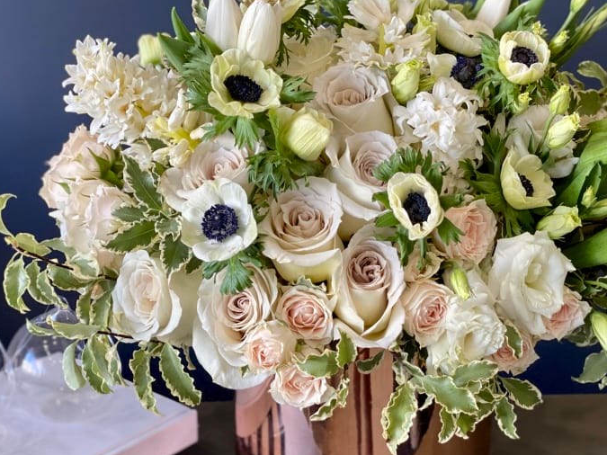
- the white hyacinth seen at 118,92 ↔ the white rose seen at 370,291 distance: 18 cm
- camera range to the white rose seen at 370,291: 72 cm
- the flower arrangement seen at 376,204 depth estimate: 73 cm
- the spot at pixel 38,4 depth estimate: 106 cm
- the white hyacinth seen at 118,92/the spot at pixel 58,122 farther from lens: The spot at pixel 58,122
- sensor-to-spot at pixel 324,184 distance: 73 cm
- distance from camera to the spot at pixel 447,294: 73 cm
